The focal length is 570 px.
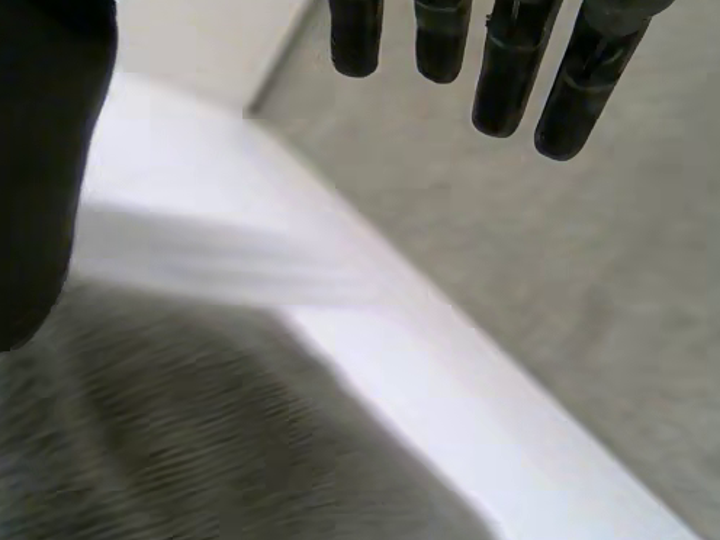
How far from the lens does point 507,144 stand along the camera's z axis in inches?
27.15

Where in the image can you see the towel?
(160, 500)

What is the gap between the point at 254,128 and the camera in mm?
871

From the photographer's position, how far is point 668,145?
59.5 centimetres

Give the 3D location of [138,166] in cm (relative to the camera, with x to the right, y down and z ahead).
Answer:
(-19.0, -8.9, 48.2)

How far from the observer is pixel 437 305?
676mm

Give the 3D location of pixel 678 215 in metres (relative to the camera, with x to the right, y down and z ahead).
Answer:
(0.319, -0.054, 0.587)

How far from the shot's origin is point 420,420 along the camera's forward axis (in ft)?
1.347

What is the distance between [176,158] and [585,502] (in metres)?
0.476

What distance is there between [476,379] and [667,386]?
201mm

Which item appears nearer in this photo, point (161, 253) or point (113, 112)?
point (161, 253)

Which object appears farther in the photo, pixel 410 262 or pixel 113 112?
pixel 410 262

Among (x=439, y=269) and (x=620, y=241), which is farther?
(x=439, y=269)

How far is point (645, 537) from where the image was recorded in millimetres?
487

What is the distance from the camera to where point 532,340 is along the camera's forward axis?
0.662 m

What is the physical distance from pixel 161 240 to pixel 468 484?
0.268 m

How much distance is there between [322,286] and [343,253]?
113mm

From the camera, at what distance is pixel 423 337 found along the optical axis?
553 millimetres
